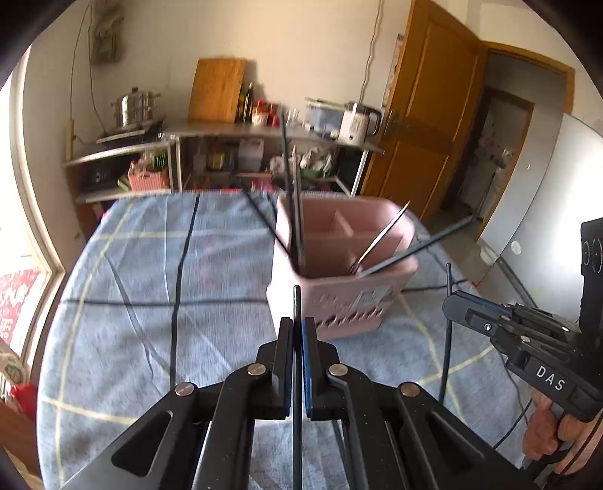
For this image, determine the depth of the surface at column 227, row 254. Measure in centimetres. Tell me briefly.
Around 34.7 cm.

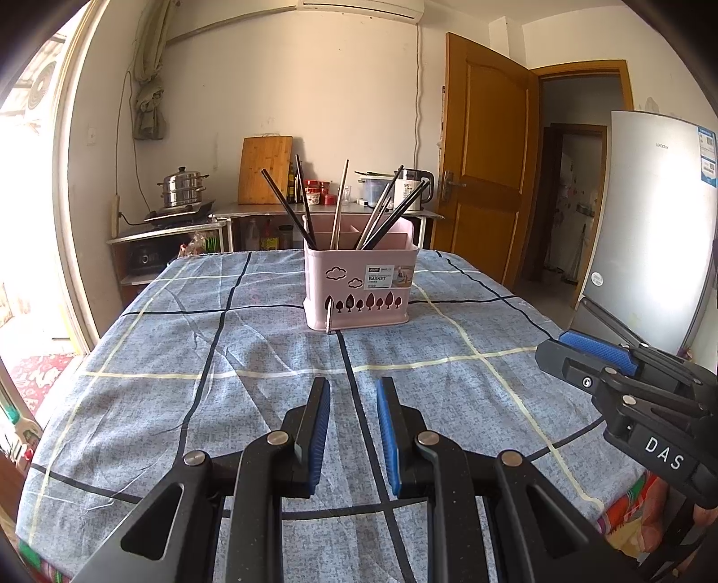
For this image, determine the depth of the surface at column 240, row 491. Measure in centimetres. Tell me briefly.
Around 5.4 cm.

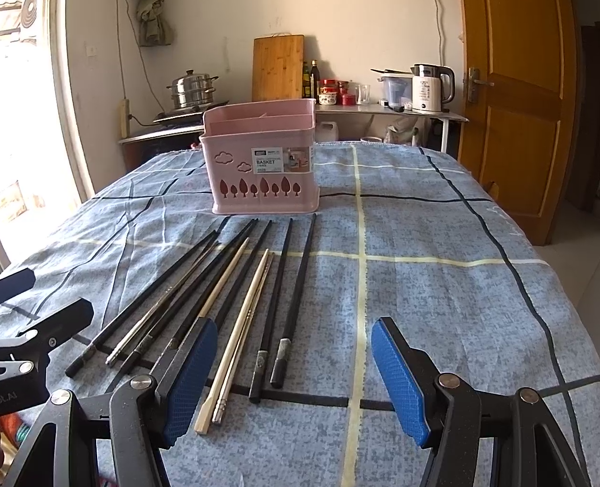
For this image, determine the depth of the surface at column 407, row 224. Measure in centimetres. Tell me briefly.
Around 33.1 cm.

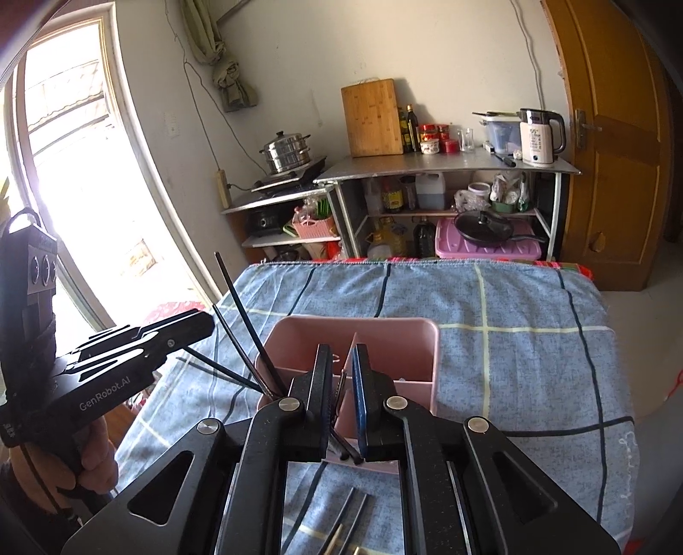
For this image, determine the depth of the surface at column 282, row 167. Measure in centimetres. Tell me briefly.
Around 127.8 cm.

